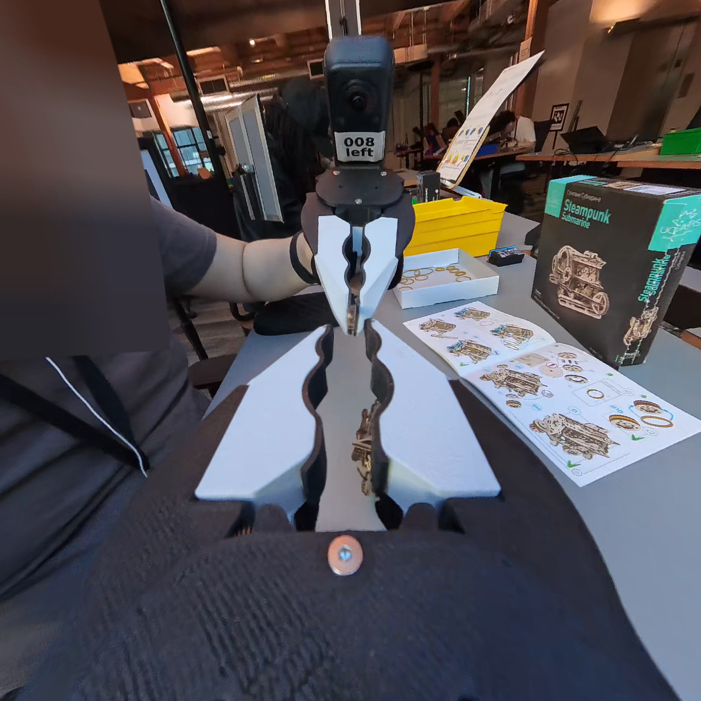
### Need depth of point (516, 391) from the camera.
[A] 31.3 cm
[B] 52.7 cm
A

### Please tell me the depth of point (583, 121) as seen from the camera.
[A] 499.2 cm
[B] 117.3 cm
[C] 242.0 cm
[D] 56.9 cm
A

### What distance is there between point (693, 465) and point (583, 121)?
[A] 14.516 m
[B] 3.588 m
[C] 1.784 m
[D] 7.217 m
D

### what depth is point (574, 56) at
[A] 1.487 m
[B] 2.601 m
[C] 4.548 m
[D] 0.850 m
C

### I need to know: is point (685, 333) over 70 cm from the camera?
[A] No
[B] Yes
A

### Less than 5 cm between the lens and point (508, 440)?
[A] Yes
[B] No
B

